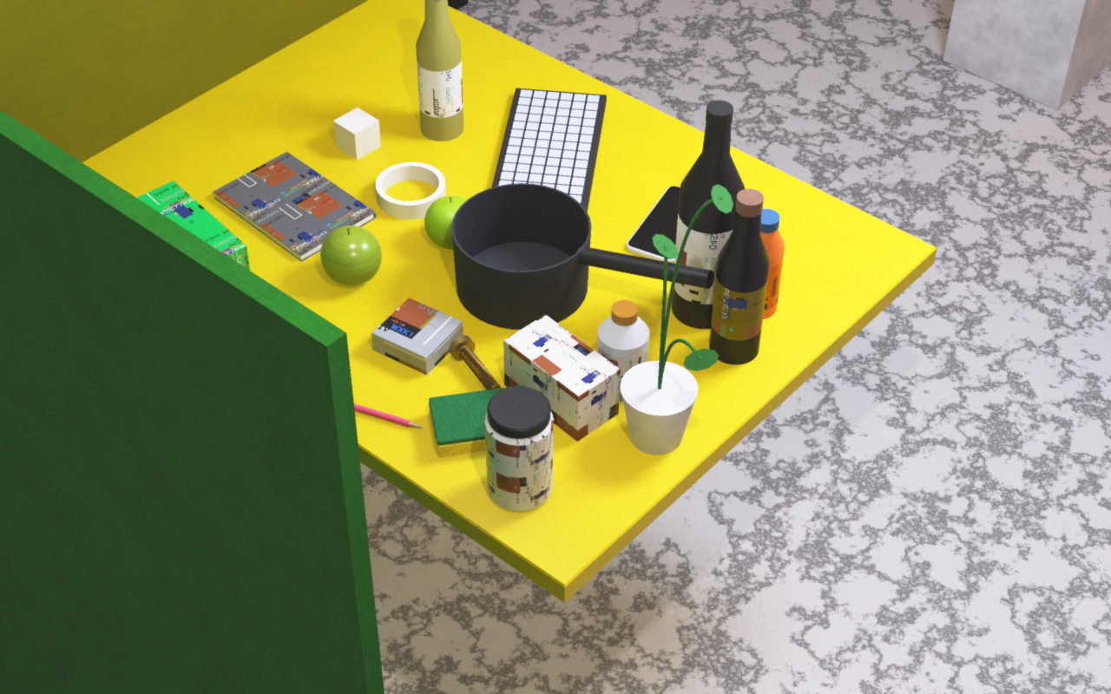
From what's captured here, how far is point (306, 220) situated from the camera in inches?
87.59

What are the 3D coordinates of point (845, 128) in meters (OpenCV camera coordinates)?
(0.600, -0.451, 3.559)

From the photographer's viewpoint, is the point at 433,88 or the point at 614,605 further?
the point at 614,605

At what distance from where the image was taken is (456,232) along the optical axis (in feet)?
6.935

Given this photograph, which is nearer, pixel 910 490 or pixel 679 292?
pixel 679 292

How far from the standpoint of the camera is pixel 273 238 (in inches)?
86.96

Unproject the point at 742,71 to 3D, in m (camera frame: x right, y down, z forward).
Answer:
(0.403, -0.594, 3.707)

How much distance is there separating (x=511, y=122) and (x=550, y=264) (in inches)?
11.53

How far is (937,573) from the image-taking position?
2705 millimetres

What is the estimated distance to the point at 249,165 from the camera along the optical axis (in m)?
2.327

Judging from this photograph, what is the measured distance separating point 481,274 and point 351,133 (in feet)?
1.244

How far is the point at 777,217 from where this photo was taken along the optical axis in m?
2.029

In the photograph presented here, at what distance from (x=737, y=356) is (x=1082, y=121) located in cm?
183.9

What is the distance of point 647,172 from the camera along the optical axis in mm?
2322

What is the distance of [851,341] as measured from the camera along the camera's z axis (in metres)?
3.092

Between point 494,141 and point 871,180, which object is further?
point 871,180

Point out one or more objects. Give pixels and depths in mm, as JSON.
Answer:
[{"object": "bolt", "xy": [467, 354], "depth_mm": 2031}, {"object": "block", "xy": [357, 134], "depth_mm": 2311}]

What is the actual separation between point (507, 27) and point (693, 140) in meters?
1.543
